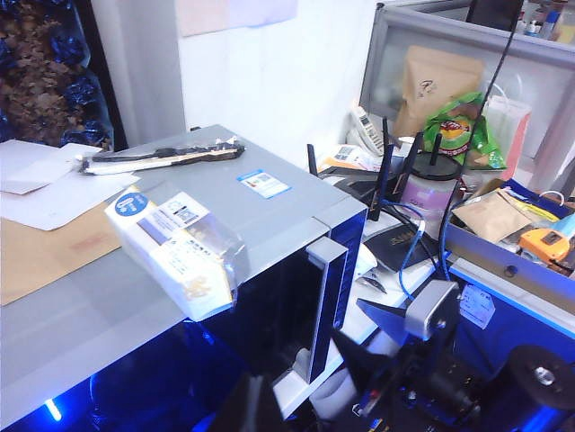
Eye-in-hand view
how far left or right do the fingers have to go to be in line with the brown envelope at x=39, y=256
Left by 242 millimeters.
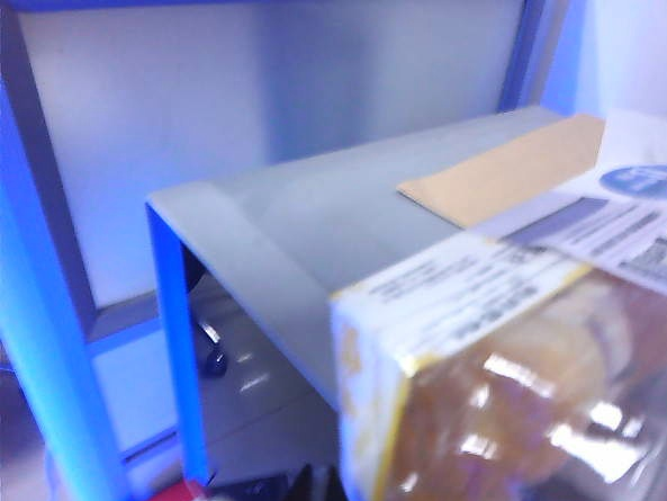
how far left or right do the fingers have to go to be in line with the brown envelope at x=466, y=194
Right by 58 millimeters.
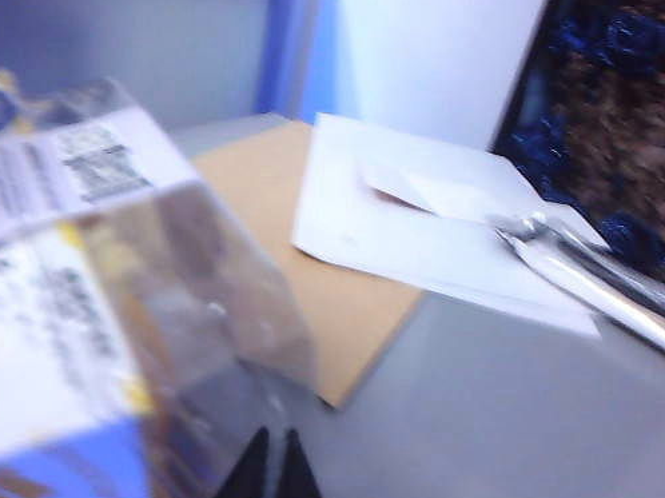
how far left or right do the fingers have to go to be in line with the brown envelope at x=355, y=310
Right by 16 millimeters.
